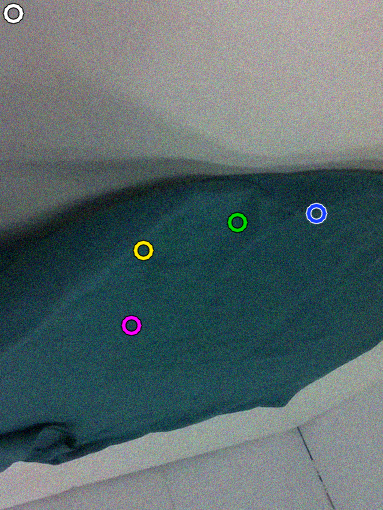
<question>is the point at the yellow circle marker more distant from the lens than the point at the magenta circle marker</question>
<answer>Nope</answer>
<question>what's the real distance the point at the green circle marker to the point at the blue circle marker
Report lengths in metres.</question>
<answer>0.057</answer>
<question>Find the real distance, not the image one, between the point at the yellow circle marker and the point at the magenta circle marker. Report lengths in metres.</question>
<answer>0.101</answer>
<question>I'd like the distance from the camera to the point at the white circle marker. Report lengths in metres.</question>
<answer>0.149</answer>
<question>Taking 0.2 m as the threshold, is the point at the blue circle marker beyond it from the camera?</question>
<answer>Yep</answer>
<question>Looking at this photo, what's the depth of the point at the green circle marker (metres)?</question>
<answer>0.284</answer>
